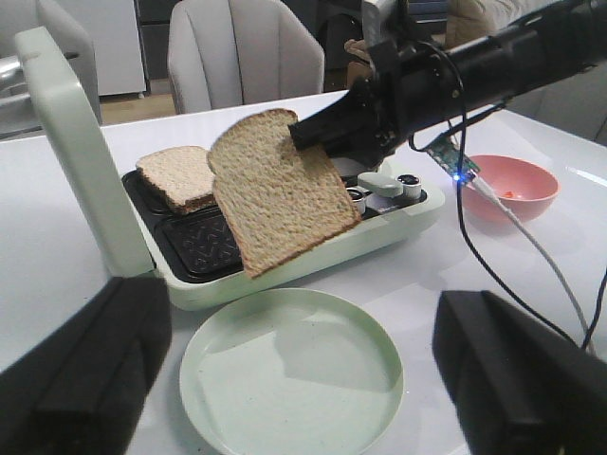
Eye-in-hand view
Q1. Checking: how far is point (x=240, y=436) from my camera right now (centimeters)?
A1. Around 34.9 centimeters.

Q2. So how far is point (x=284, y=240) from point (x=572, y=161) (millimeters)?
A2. ~652 millimeters

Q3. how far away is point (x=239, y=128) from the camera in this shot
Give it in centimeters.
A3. I'd estimate 40.0 centimeters.

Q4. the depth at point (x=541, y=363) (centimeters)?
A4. Point (x=541, y=363) sits about 7.9 centimeters away.

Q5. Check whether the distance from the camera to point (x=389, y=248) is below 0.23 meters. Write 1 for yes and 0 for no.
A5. 0

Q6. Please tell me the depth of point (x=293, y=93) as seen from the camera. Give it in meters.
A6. About 1.473 meters from the camera.

